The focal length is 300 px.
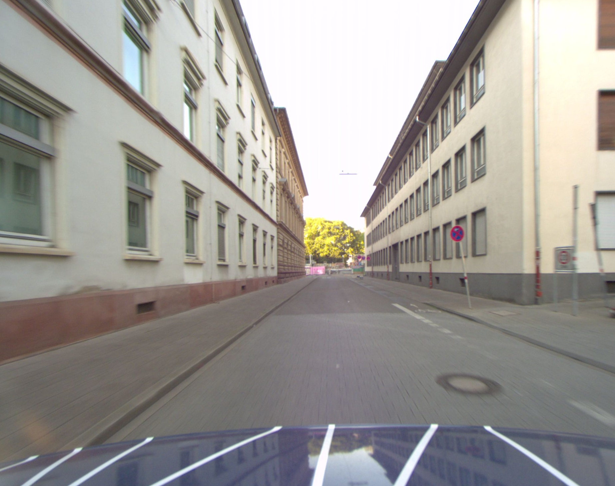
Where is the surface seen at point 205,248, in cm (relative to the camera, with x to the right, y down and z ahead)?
(-390, 30, 1224)

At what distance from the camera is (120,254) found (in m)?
7.42

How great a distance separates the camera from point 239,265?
16.5m

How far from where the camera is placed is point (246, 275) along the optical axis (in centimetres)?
1788

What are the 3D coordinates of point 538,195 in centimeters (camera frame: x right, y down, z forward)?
(788, -160, 984)

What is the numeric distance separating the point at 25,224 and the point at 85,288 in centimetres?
144

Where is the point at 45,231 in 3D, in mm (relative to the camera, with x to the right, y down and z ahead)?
(-4557, -160, 5795)

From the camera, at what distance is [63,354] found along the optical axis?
5603 mm

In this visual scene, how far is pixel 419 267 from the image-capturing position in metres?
22.0

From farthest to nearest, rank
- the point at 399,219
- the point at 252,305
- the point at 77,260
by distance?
the point at 399,219 > the point at 252,305 > the point at 77,260

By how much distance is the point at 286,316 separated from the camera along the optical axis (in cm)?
1066

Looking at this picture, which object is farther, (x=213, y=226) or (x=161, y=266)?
(x=213, y=226)

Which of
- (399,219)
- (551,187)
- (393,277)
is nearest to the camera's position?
(551,187)

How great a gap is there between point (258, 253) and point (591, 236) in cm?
1722

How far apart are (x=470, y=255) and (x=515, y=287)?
12.4 feet

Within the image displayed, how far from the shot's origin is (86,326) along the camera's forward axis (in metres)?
6.17

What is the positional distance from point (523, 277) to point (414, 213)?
14.2 meters

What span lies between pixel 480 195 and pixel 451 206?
3141mm

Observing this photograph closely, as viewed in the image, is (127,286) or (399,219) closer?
(127,286)

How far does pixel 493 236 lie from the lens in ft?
38.8

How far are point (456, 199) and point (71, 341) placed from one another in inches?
637

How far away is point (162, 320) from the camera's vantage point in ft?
29.0

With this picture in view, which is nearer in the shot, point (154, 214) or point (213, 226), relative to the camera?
point (154, 214)
